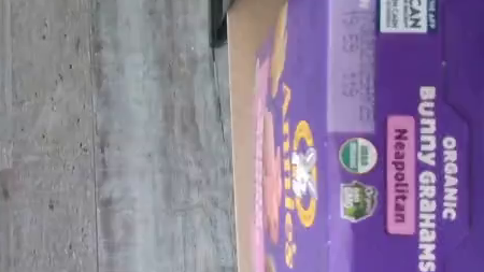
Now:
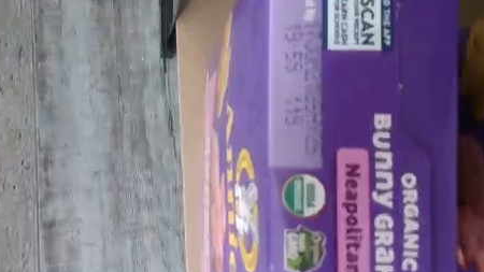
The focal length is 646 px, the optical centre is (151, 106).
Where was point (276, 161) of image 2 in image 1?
[335, 127]
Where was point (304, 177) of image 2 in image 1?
[359, 140]
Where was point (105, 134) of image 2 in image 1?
[158, 119]
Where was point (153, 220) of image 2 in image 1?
[202, 199]
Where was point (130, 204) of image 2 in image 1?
[181, 185]
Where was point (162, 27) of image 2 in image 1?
[212, 18]
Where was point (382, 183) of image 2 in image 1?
[426, 145]
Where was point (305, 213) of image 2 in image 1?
[360, 170]
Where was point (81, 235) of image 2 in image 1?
[135, 213]
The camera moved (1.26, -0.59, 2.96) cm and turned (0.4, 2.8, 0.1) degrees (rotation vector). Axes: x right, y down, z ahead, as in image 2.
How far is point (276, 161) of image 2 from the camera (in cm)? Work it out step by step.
In image 1: (335, 127)
Lens distortion: small
With the camera's turn undone = (335, 127) rotated by (-0.4, -2.8, -0.1) degrees = (301, 131)
Disparity in y = 131 - 161 = -30 px
Pixels from centre = 131 - 106 = 25 px
Depth = (focal length × move down - pixels from centre × move ahead) / disparity = (646 × (-0.59) - 25 × 2.96) / (-30) = (-381.14 - 74) / (-30) = -455.14 / (-30) = 15.2 cm
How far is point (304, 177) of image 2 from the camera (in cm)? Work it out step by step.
In image 1: (359, 140)
Lens distortion: small
With the camera's turn undone = (359, 140) rotated by (-0.4, -2.8, -0.1) degrees = (325, 144)
Disparity in y = 144 - 177 = -33 px
Pixels from centre = 144 - 106 = 38 px
Depth = (focal length × move down - pixels from centre × move ahead) / disparity = (646 × (-0.59) - 38 × 2.96) / (-33) = (-381.14 - 112.48) / (-33) = -493.62 / (-33) = 15.0 cm
